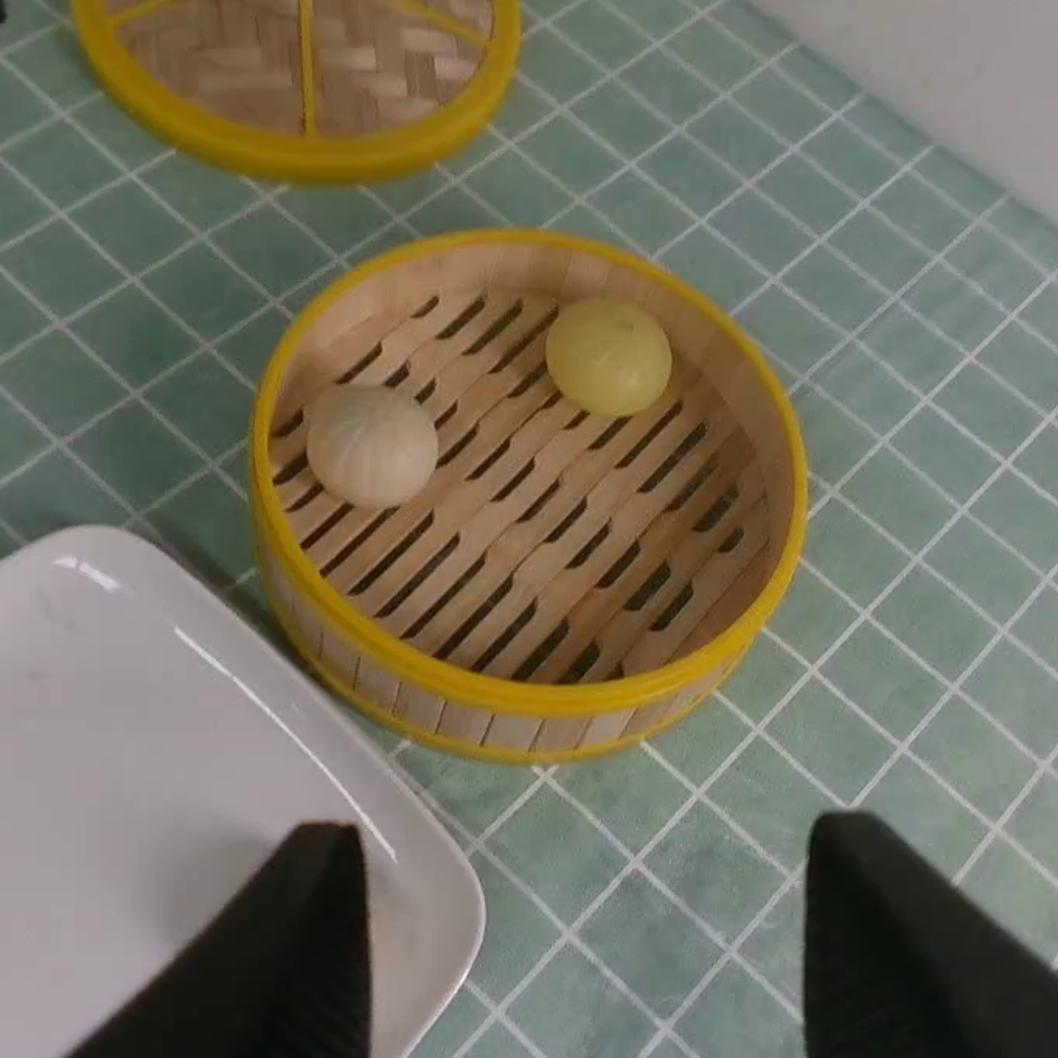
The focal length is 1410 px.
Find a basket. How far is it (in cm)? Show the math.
Pixel: (529, 612)
Endpoints: (252, 497), (803, 497)
Apparent span = 803 − 252 = 551 px
Physical span ≈ 21.9 cm
Depth = focal length × physical span ÷ apparent span = 1410 × 21.9 ÷ 551 = 56.0 cm
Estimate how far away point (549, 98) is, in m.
0.75
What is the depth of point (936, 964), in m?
0.09
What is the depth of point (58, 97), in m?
0.69
